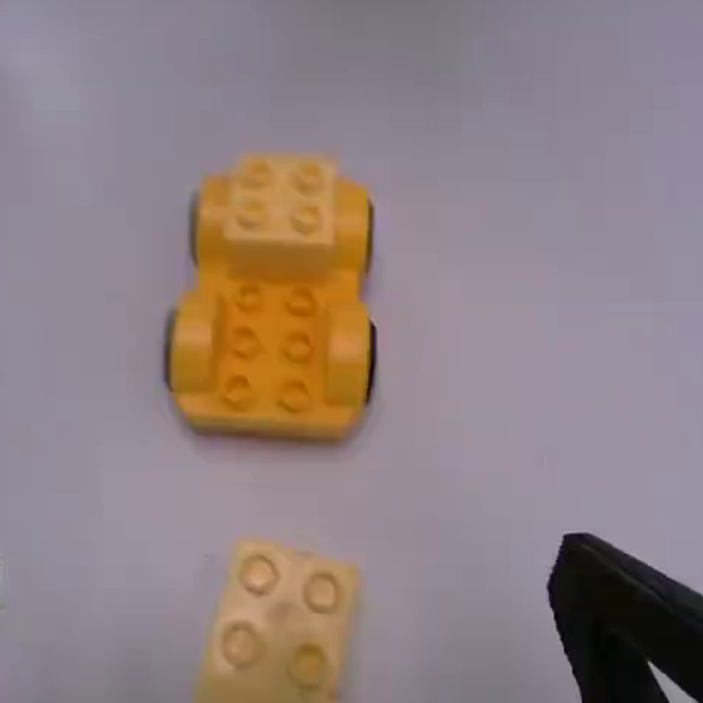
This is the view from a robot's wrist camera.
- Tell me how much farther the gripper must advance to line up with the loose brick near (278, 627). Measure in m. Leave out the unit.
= 0.03
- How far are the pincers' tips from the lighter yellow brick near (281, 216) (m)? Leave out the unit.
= 0.11
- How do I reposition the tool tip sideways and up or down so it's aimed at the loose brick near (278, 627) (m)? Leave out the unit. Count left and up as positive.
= (0.00, -0.05)
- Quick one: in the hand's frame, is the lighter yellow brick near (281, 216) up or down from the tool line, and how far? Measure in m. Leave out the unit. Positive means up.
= 0.03
